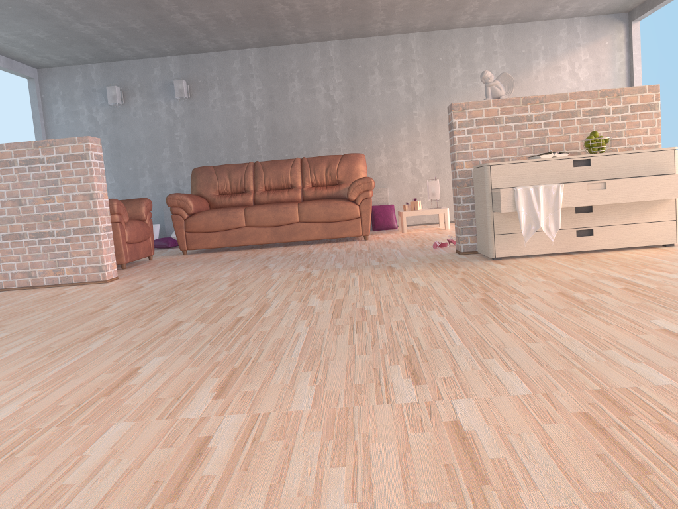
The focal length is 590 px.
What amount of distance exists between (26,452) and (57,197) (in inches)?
132

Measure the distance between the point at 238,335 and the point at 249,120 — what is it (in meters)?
5.94

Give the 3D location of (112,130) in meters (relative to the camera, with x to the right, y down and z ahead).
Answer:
(-3.00, -1.64, 7.80)

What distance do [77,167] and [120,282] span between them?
87cm

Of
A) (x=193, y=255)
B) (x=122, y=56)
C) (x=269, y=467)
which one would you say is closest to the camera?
(x=269, y=467)

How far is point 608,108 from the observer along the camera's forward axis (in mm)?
4021

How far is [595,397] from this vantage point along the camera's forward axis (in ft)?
4.30

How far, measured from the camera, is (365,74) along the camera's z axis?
761cm

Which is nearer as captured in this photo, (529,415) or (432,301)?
(529,415)

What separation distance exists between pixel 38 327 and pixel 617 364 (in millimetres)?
2439

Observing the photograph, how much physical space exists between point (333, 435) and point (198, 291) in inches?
93.1

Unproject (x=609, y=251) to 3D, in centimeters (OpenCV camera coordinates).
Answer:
(170, -2, 368)

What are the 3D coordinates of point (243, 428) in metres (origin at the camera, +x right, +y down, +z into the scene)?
(-0.21, 0.39, 1.30)

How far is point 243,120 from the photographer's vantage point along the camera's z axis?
25.3ft

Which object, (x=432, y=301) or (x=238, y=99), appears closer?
(x=432, y=301)

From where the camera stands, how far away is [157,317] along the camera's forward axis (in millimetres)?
2723

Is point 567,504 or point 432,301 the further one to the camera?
point 432,301

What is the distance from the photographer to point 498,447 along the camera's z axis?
3.63 ft

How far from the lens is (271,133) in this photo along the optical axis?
7729 millimetres

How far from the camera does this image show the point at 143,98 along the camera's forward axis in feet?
25.4

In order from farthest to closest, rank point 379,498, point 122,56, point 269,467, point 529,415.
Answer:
point 122,56 > point 529,415 > point 269,467 > point 379,498

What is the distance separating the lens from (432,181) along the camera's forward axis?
6.78 m

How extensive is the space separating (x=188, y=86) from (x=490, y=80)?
4.80 meters
